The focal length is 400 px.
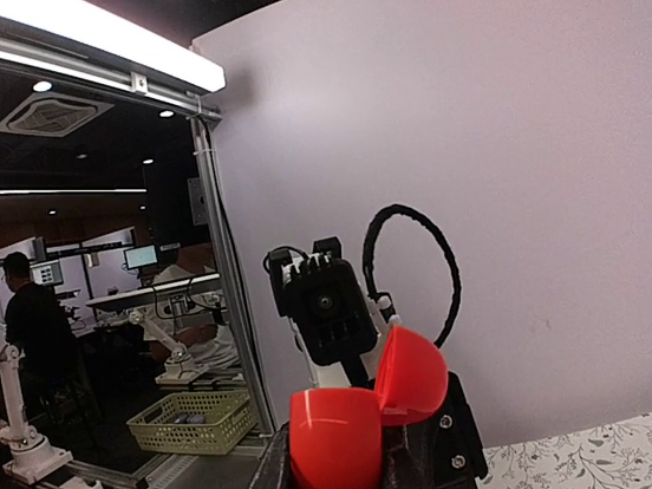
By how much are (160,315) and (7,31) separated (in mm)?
760

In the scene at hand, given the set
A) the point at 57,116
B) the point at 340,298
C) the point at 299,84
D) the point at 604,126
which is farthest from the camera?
the point at 57,116

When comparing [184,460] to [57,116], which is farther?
[57,116]

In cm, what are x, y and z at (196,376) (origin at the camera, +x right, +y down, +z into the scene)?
(-45.4, 46.2, 131.5)

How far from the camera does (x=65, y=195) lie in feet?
13.811

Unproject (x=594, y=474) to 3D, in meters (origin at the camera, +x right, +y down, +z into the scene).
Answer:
(0.409, 0.353, 0.451)

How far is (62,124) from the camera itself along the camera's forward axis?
3394mm

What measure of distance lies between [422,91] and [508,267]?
345mm

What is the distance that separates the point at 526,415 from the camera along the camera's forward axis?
2.183 feet

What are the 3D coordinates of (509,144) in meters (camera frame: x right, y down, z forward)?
(0.316, -0.172, 0.632)

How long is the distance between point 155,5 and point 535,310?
9.736ft

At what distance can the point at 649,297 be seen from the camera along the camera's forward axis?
57.6 centimetres

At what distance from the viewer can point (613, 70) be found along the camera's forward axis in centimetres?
55.1

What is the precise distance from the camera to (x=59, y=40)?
378 millimetres

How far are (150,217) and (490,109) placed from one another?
0.758m

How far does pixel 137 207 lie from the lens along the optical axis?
479.6 centimetres

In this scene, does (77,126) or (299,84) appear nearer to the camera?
(299,84)

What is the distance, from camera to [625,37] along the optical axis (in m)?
0.533

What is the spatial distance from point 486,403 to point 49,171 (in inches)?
207.88

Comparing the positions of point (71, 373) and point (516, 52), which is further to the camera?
point (71, 373)

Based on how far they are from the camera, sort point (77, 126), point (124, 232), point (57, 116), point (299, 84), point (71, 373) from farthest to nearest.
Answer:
1. point (124, 232)
2. point (77, 126)
3. point (57, 116)
4. point (71, 373)
5. point (299, 84)

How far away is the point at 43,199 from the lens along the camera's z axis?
3990 millimetres

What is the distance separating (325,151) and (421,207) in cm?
20.2
